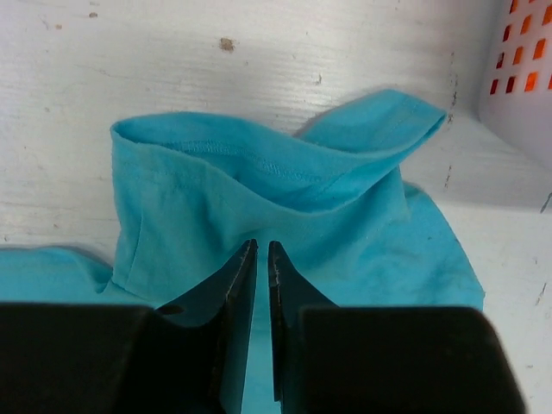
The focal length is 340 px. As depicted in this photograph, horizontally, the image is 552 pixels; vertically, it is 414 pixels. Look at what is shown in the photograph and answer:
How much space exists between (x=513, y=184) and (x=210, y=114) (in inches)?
6.40

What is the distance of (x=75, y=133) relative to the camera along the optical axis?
5.94 inches

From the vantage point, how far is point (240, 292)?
0.325 feet

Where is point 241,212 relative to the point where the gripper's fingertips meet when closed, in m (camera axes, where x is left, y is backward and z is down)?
(0.010, -0.006, -0.016)

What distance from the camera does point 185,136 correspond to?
0.495ft

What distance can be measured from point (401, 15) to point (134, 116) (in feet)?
0.419

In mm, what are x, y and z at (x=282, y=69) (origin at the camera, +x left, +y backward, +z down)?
(-3, -151, -64)

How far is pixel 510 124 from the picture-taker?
0.427 feet

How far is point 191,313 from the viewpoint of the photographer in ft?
0.237

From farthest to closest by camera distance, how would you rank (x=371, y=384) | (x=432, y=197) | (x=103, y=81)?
(x=432, y=197) > (x=103, y=81) > (x=371, y=384)

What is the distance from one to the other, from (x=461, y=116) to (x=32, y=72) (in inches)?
7.76

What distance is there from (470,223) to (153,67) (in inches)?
7.07

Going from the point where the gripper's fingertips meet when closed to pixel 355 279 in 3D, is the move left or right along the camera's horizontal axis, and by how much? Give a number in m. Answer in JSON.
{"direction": "right", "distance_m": 0.047}

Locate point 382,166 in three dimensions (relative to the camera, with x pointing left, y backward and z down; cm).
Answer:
(-4.9, -15.6, -2.1)

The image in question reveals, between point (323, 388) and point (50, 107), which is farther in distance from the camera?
point (50, 107)

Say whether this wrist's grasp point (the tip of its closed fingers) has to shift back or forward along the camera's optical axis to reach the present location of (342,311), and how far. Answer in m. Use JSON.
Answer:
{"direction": "back", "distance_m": 0.115}

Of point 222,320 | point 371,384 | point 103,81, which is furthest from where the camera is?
point 103,81

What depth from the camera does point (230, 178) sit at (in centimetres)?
15.2

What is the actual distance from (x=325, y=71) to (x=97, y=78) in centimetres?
10.0

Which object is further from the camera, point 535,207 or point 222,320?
point 535,207

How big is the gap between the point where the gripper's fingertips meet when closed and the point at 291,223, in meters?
0.020

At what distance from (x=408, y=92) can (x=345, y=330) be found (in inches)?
6.08

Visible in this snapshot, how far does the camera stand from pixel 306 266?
171 mm

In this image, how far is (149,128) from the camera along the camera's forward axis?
15.0 cm

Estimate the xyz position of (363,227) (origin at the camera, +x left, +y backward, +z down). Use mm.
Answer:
(-42, -163, 7)

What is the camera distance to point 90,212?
0.162m

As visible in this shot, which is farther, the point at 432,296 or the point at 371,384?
the point at 432,296
